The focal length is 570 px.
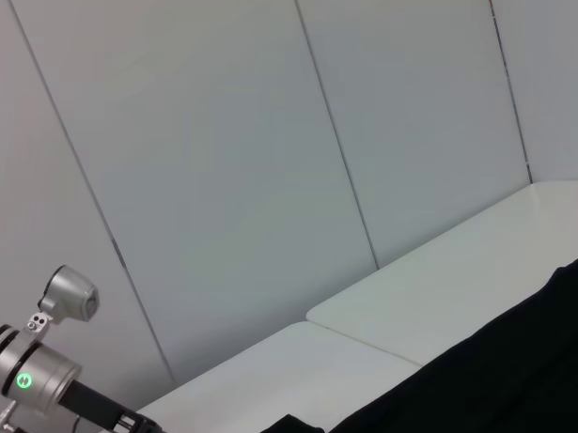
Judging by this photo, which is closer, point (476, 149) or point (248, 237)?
point (248, 237)

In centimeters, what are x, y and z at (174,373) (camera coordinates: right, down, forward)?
(-17.5, 24.0, 87.2)

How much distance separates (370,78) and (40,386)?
0.675 m

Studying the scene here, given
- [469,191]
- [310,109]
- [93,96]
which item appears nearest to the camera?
[93,96]

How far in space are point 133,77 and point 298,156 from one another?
0.898ft

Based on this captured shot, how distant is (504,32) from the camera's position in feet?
3.340

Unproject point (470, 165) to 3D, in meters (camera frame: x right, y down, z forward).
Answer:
(0.333, -0.093, 1.048)

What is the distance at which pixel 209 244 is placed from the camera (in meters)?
0.866

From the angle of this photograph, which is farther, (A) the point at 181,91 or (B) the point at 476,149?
(B) the point at 476,149

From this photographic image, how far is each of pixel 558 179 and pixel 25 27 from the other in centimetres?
91.6

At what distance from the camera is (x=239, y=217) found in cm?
88.0

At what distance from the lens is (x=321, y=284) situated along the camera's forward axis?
0.954 metres

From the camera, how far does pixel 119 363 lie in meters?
0.837

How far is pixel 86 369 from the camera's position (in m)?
0.820

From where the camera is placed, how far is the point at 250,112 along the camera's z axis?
865mm

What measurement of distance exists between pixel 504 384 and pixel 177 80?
575 millimetres

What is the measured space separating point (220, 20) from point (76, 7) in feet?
0.637

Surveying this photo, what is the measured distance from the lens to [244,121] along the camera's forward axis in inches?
33.97

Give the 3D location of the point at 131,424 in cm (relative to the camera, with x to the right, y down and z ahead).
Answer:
(-14.1, 18.5, 51.1)

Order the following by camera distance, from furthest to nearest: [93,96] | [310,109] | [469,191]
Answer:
[469,191]
[310,109]
[93,96]

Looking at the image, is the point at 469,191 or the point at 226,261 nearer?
the point at 226,261

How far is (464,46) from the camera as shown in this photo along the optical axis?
1.006 m

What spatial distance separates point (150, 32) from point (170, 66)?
0.051m
